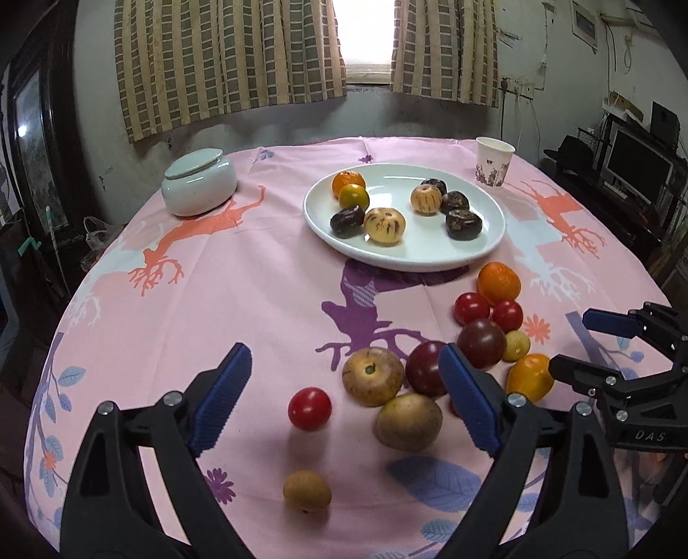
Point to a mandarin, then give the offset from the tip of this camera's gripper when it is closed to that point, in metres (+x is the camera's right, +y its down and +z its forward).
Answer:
(499, 282), offset (0.141, -0.026, 0.079)

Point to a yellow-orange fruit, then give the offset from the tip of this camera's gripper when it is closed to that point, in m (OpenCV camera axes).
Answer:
[530, 377], offset (0.130, 0.038, 0.009)

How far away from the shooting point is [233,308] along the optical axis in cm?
23.4

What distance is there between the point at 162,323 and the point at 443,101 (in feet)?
3.822

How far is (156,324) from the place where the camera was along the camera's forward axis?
0.217m

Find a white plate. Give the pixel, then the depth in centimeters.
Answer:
(404, 262), 22.4 centimeters

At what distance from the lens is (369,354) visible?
167mm

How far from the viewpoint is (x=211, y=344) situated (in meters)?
0.205

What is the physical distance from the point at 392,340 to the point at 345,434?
3.30 inches

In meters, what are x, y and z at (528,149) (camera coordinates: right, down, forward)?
(0.933, -0.623, 0.987)

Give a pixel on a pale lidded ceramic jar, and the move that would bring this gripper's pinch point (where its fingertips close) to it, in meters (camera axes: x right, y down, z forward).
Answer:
(199, 181), offset (-0.220, -0.174, 0.213)

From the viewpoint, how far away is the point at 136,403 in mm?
153

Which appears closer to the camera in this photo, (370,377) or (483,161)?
(370,377)

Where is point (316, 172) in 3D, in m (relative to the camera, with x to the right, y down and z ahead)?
(-0.047, -0.176, 0.440)

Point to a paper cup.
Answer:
[495,161]

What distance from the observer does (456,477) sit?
122 millimetres

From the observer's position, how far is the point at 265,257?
28.8cm

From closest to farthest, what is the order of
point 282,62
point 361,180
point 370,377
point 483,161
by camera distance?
point 370,377, point 361,180, point 483,161, point 282,62

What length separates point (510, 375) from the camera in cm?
15.5

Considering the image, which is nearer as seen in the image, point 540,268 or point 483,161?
point 540,268

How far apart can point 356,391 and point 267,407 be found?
6.8 centimetres

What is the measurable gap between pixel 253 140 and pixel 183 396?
1074 millimetres
